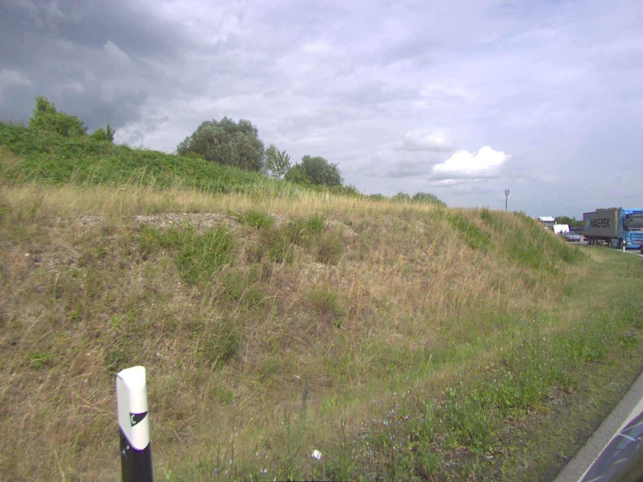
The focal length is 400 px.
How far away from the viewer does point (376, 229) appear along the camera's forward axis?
11.0 meters

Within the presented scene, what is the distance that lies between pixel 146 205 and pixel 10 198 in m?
2.50

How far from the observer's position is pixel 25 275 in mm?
4949

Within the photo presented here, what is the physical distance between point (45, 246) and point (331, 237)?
17.3 ft

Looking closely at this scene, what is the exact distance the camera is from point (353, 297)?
7573 millimetres

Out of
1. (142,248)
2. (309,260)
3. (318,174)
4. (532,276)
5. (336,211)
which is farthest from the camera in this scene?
(318,174)

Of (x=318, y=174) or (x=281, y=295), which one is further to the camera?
(x=318, y=174)

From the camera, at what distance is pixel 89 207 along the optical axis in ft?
22.9

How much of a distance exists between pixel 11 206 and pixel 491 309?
956 cm

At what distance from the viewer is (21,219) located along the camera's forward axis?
5.84m

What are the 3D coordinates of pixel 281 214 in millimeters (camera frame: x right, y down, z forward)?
(-951, -619, 9518)

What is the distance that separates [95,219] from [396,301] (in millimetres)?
5489

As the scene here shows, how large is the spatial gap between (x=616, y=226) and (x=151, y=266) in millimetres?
49885

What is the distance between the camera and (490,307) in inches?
368

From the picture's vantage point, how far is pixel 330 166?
76.6 m

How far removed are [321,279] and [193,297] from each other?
99.9 inches

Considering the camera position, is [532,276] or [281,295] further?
[532,276]

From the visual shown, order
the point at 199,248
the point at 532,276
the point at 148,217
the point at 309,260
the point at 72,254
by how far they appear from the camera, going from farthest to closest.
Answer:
the point at 532,276 > the point at 309,260 > the point at 148,217 > the point at 199,248 > the point at 72,254

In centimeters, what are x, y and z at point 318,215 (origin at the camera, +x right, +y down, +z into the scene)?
(-7, -62, 993)

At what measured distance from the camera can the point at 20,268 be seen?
5017 millimetres

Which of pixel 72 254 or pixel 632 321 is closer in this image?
pixel 72 254

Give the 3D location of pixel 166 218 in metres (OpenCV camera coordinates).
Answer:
(-2.84, -0.39, 7.22)

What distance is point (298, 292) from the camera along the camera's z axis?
6951mm
